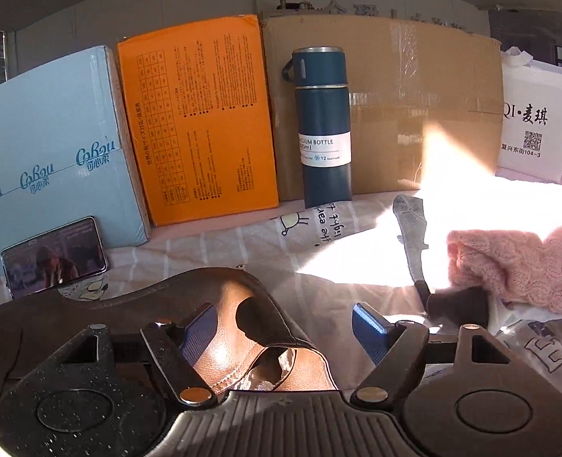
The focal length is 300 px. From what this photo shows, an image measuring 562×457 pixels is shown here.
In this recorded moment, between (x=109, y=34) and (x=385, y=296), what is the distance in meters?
4.141

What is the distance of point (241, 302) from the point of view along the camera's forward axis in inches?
6.84

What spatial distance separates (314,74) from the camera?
300 millimetres

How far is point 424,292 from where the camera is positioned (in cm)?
22.9

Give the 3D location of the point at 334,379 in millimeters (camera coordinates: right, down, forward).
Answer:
(35, 98, 176)

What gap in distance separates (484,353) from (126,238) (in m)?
0.401

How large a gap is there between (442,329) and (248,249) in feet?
0.691

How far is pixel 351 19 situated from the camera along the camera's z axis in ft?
1.095

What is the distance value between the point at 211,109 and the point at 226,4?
3753mm

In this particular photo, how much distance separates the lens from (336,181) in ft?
1.196

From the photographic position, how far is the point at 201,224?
42.2cm

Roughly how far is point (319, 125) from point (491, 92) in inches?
13.22

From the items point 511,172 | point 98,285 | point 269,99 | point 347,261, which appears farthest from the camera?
point 511,172

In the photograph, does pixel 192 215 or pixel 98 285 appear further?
pixel 192 215

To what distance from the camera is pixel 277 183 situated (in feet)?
1.431

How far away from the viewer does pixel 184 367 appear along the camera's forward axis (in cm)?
6.7

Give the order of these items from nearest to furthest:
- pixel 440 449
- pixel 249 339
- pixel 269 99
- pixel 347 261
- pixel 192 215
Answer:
pixel 440 449, pixel 249 339, pixel 347 261, pixel 269 99, pixel 192 215

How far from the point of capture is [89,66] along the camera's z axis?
263 mm

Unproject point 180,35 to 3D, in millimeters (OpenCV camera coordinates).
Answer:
(-131, -254, 318)

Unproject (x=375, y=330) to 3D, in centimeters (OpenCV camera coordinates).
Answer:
(3.5, 3.8, 10.2)

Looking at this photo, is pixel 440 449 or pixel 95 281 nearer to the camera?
pixel 440 449
